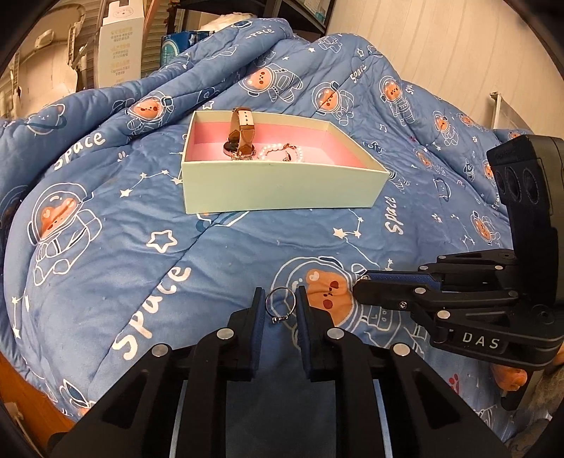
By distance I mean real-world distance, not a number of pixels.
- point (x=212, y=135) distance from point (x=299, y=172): 163 mm
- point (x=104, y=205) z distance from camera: 140 mm
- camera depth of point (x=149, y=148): 219 mm
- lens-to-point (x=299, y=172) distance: 171 mm
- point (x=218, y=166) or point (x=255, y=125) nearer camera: Point (x=218, y=166)
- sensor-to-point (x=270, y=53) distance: 343 mm
